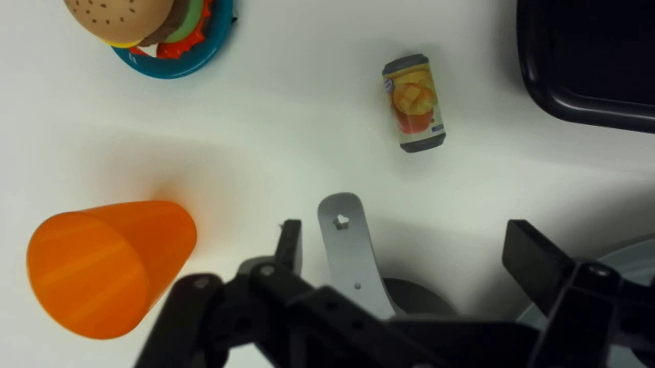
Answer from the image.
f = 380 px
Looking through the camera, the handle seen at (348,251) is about 7.4 inches away.
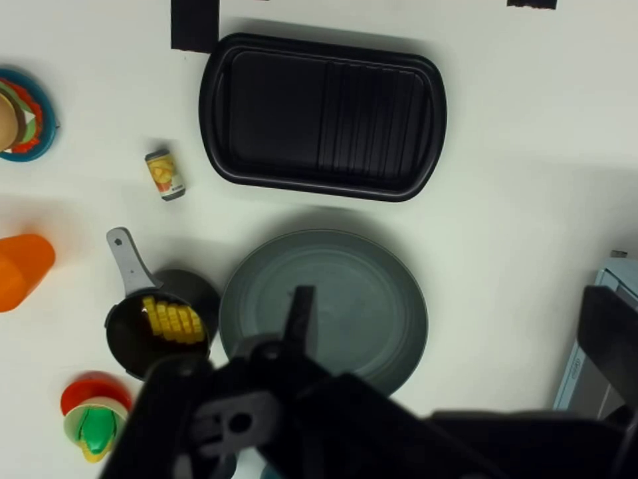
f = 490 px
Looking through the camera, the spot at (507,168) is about 21.0 inches away.
